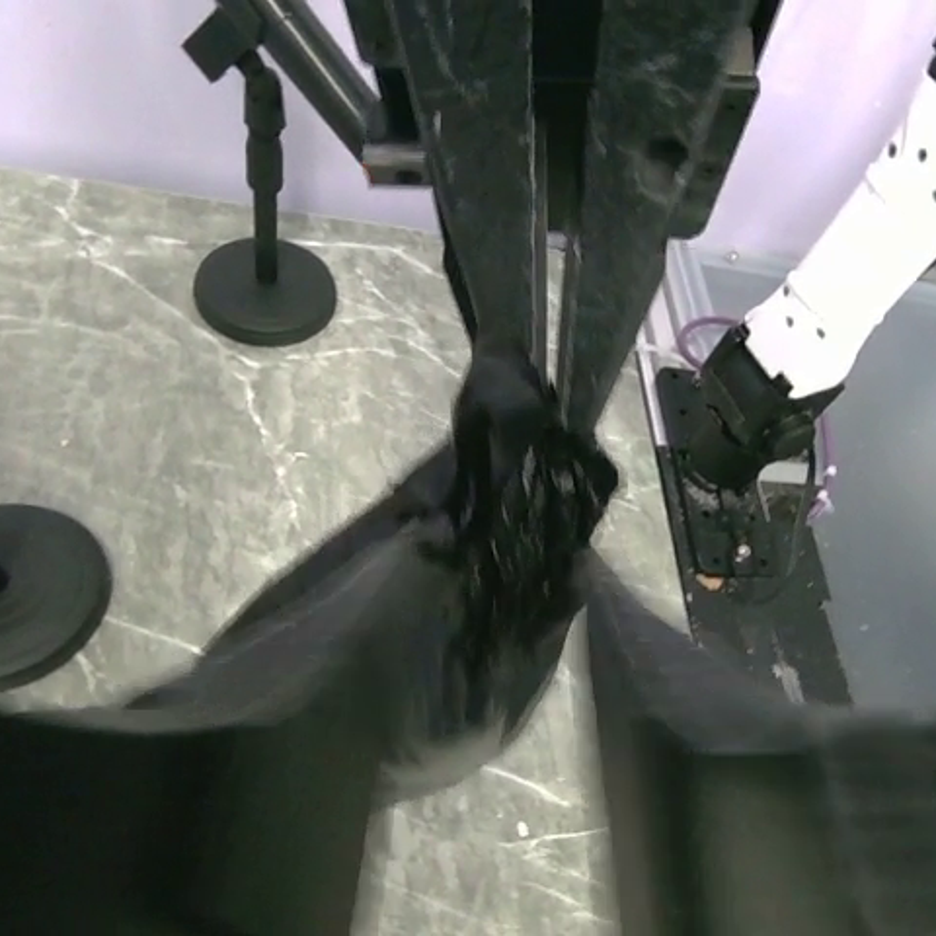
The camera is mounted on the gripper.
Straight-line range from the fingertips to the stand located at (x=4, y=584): 0.408 metres.
